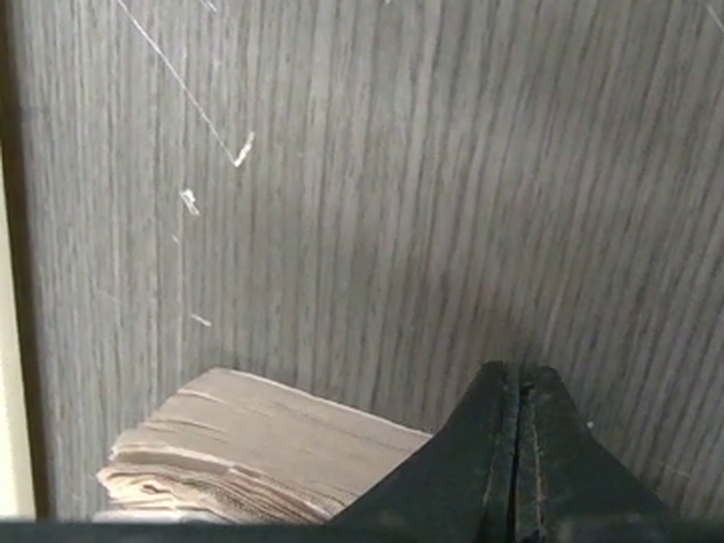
Need the camera-distance difference: pixel (7, 71) minus pixel (491, 284). I need it in metres. Roughly is fine.
About 0.04 meters

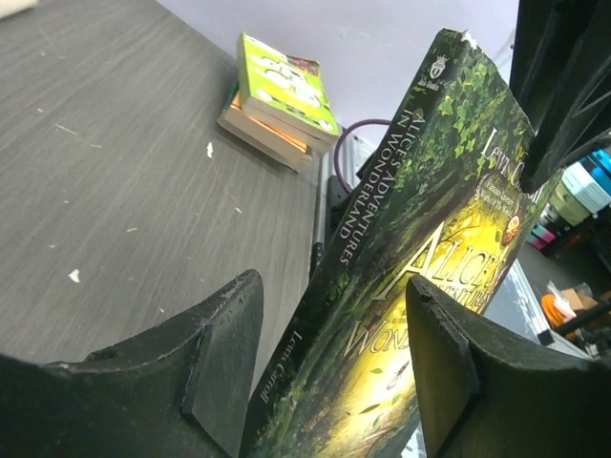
Need the camera-distance difference: pixel (378, 373) minus pixel (151, 398). I need it in metres. Roughly is fine.
About 0.11 meters

